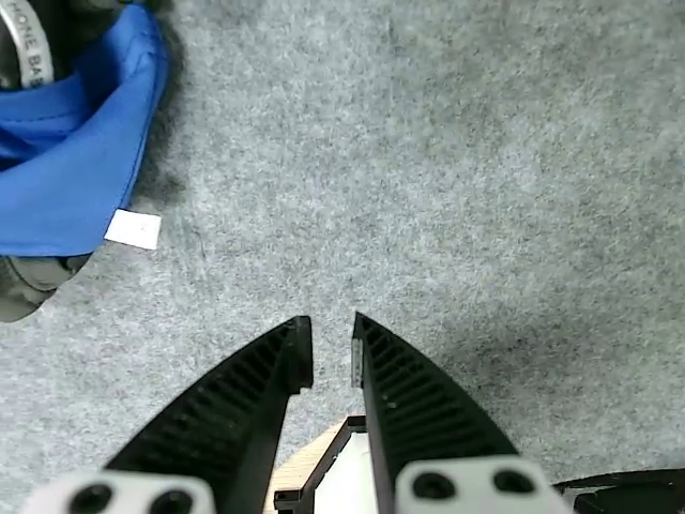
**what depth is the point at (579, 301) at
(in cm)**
21.5

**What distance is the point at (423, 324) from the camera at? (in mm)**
221

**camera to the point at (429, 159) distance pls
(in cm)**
19.0

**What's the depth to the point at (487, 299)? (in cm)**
21.6

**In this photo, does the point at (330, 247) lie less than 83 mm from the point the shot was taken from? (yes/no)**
no

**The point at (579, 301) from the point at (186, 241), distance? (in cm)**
17.3

